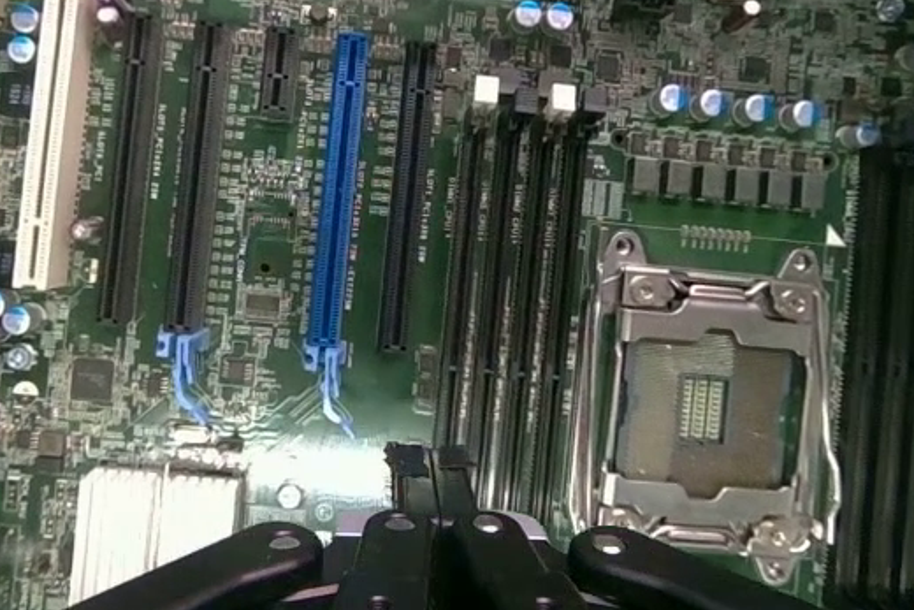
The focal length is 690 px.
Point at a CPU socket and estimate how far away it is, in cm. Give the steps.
Pixel: (705, 456)
Opposite edges: (701, 548), (726, 273)
Size in the image = √((726 − 701)² + (548 − 273)²) = 276 px
Actual size ≈ 8.3 cm
Distance = focal length × actual size / size in the image = 690 × 8.3 / 276 = 20.8 cm
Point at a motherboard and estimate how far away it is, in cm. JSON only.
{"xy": [334, 183], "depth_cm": 20.3}
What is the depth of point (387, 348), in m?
0.20
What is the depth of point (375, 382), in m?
0.21
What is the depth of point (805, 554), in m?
0.21
